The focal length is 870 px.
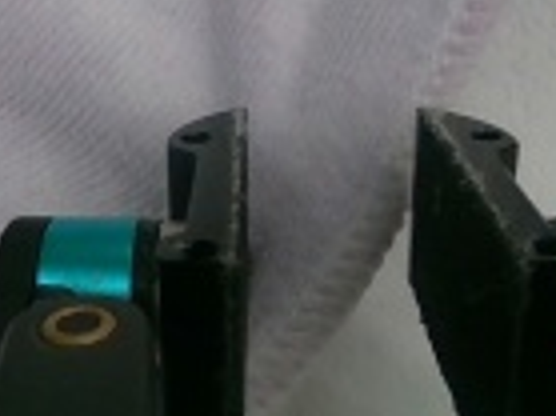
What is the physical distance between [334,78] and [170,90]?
0.03 metres

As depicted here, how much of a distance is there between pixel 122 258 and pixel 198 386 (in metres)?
0.01

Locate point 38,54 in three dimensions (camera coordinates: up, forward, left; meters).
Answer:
(0.025, 0.136, 0.038)

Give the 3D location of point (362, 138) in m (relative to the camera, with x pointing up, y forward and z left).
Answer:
(0.010, 0.123, -0.012)

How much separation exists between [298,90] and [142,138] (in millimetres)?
25

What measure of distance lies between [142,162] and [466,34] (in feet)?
0.17

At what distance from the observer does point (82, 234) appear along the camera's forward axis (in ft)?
0.27

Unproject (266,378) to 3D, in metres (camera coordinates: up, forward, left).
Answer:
(-0.022, 0.113, 0.002)

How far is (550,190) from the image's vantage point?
0.14 meters

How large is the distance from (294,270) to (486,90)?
2.00 inches

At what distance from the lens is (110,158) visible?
0.13 m

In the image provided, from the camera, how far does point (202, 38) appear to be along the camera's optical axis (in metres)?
0.14

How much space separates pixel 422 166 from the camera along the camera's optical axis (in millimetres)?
99

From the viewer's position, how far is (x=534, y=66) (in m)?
0.15

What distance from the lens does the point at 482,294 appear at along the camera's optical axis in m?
0.08

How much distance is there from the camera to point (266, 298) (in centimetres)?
10.9

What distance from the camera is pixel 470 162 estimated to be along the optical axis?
0.290ft
